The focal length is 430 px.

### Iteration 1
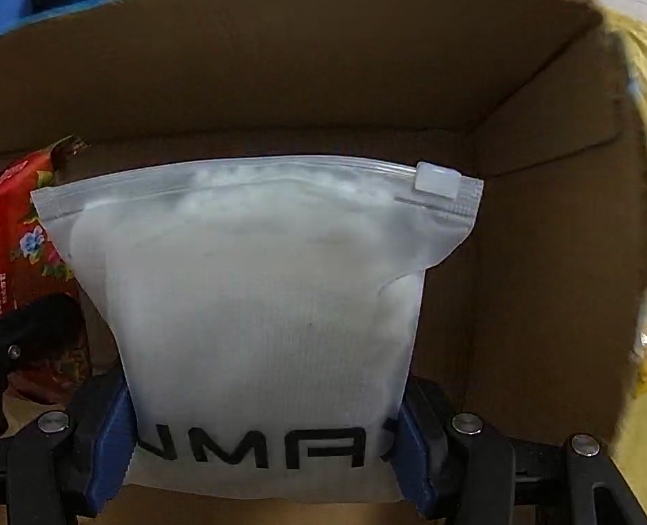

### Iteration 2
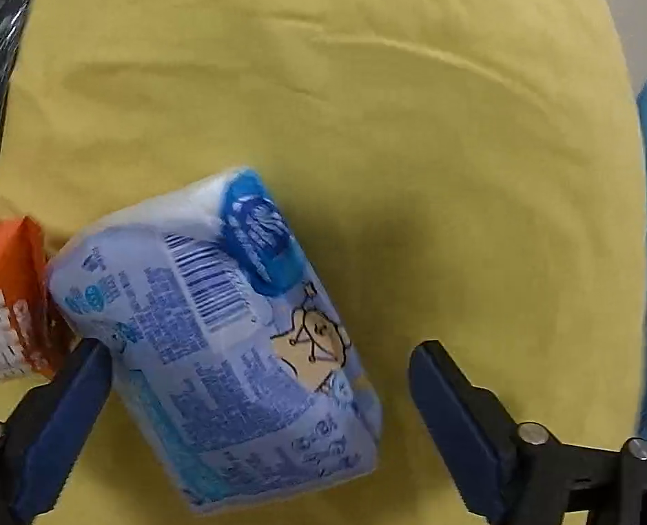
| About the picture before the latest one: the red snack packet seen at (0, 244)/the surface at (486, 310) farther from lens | The surface at (486, 310). |
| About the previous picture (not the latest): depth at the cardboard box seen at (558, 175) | 11 cm. |
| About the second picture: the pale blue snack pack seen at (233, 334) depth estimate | 10 cm. |
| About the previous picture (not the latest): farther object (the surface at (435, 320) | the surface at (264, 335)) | The surface at (435, 320). |
